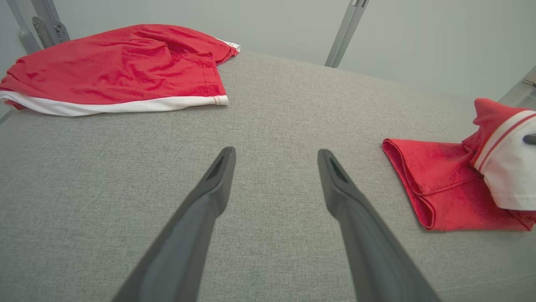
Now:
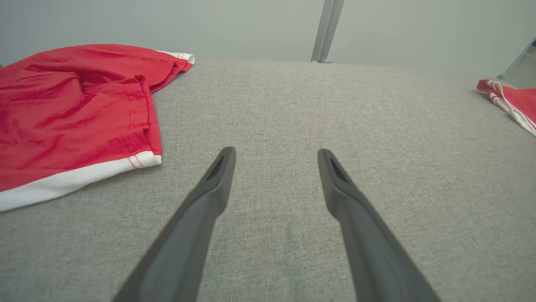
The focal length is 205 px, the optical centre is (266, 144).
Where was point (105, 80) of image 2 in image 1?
[185, 52]
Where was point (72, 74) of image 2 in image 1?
[164, 43]
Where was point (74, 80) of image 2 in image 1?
[166, 47]
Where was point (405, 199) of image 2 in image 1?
[372, 150]
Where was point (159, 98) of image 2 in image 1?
[220, 70]
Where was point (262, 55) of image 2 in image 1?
[284, 56]
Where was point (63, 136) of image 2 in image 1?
[164, 79]
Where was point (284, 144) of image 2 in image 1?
[301, 109]
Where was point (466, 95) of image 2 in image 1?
[438, 107]
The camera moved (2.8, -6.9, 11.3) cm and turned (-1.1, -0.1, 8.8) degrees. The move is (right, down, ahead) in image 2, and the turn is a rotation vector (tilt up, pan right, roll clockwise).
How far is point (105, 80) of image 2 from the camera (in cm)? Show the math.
Same point in image 1: (185, 52)
Lens distortion: small
Corrected for the turn = (185, 52) rotated by (1.1, 0.1, -8.8) degrees = (171, 61)
Parallax in x = 171 − 105 = 66 px
Pixels from centre = 171 − 266 = -95 px
Depth = (focal length × move right − pixels from centre × move ahead) ÷ parallax = (205 × 2.8 − (-95) × 11.3) ÷ 66 = (574 − (-1073.5)) ÷ 66 = 1647.5 ÷ 66 = 25.0 cm
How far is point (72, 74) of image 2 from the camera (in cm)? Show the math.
Same point in image 1: (164, 43)
Lens distortion: too large to triangulate
Depth by eye ≈ 23.0 cm
